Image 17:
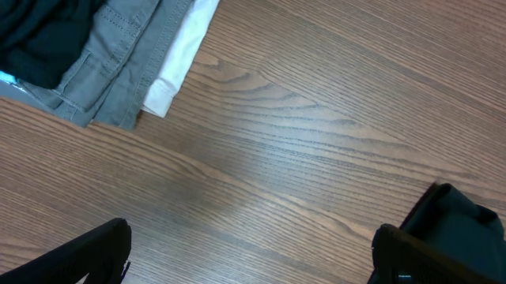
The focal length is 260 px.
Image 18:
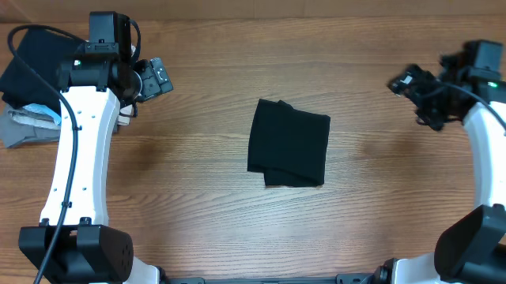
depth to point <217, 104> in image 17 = 31 cm
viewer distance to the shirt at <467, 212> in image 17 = 33 cm
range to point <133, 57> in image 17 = 26 cm
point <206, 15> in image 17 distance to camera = 30 cm
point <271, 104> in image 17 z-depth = 32 cm
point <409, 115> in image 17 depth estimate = 33 cm
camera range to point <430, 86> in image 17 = 34 cm
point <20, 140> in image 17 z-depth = 29 cm
